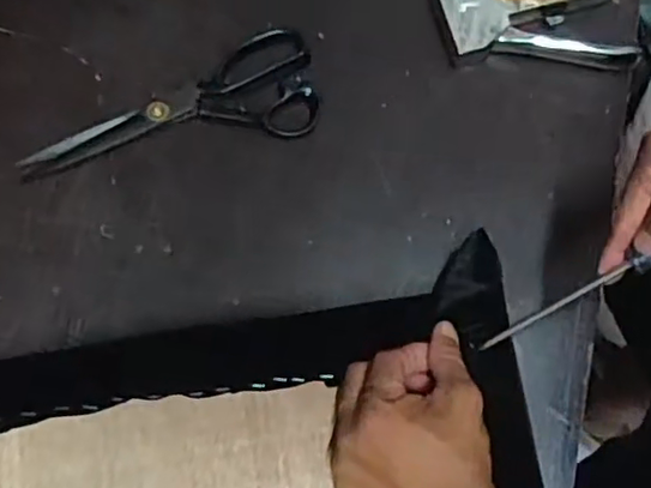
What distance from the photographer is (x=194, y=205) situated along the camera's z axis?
1.881 ft

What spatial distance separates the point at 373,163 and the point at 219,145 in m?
0.126

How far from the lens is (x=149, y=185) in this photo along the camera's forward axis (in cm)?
57.5

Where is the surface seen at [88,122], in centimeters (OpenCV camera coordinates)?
(-19.6, -10.0, 59.6)

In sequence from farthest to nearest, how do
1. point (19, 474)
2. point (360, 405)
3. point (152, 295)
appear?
point (152, 295), point (19, 474), point (360, 405)

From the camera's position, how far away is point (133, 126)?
0.579 meters

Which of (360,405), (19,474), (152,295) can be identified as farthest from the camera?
(152,295)

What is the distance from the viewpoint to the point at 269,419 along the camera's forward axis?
47.4 cm

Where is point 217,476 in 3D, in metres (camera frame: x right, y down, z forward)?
(-0.070, 0.151, 0.467)

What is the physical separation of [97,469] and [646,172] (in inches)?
15.31

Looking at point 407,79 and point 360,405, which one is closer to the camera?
point 360,405

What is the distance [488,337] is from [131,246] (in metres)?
0.283

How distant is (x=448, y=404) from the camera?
1.406 ft

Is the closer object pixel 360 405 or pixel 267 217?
pixel 360 405

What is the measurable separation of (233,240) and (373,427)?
0.711 feet

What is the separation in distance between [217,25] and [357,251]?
243 mm

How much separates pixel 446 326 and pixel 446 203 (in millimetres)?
135

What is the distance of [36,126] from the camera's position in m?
0.598

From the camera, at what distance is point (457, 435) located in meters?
0.412

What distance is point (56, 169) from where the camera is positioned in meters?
0.579

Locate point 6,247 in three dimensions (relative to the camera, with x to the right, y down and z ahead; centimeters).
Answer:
(-25.0, 0.3, 56.7)

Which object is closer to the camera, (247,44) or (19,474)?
(19,474)

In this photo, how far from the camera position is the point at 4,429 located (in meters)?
0.476
